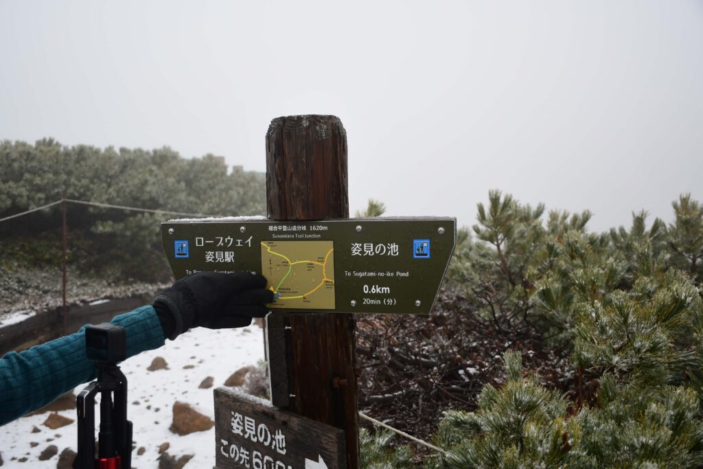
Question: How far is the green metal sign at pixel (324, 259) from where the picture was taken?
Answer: The green metal sign at pixel (324, 259) sits about 1170 mm away.

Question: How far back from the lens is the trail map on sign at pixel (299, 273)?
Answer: It's about 1182 mm away.

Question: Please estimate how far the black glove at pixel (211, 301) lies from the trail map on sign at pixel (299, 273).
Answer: My estimate is 174 mm.

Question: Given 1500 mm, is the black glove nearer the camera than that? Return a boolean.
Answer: true

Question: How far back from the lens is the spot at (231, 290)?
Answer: Depth: 1157 mm.

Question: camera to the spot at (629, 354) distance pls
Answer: It's about 1208 mm away.

